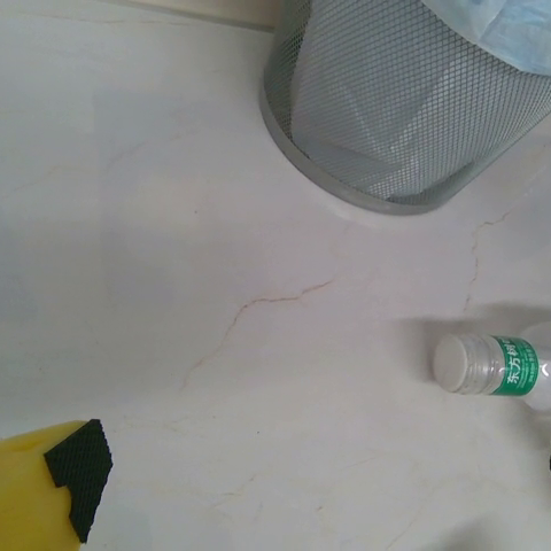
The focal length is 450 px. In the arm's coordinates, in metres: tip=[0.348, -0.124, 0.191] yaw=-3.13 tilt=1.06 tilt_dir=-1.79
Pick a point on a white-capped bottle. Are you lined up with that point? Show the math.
White-capped bottle: pixel (549, 365)
Where the gripper would land if it went straight down: (201, 513)
Gap right in the image ≈ 0.205 m
Gap up in the image ≈ 0.089 m
Image right, in the arm's axes = (cos(yaw), sin(yaw)) = (cos(-3.13), sin(-3.13)) = (-1.000, -0.012)
Image up, in the arm's axes = (-sin(yaw), cos(yaw)) = (0.012, -1.000)
Move = gap right × image right + gap up × image up = 0.205 × (-1.000, -0.012) + 0.089 × (0.012, -1.000) = (-0.204, -0.091) m
Target = tip + move = (0.348, -0.124) + (-0.204, -0.091) = (0.144, -0.215) m
Distance to move = √((-0.204)² + (-0.091)²) = 0.223 m
Lined up (within 0.02 m)? 0.223 ≥ 0.02, so no
